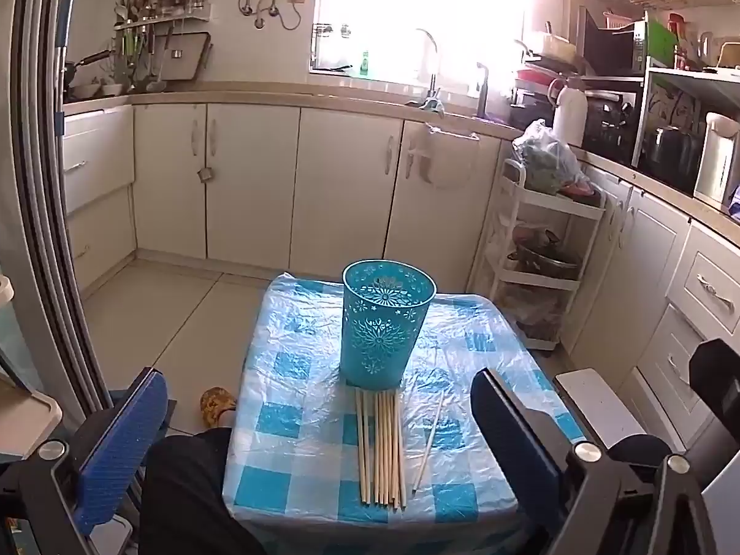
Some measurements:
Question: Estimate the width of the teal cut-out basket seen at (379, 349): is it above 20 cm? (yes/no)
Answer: no

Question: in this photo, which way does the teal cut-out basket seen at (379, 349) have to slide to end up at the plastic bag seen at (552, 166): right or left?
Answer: right

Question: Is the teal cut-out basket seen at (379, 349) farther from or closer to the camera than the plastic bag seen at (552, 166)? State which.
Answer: closer

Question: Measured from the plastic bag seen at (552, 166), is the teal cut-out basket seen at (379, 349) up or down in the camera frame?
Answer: down

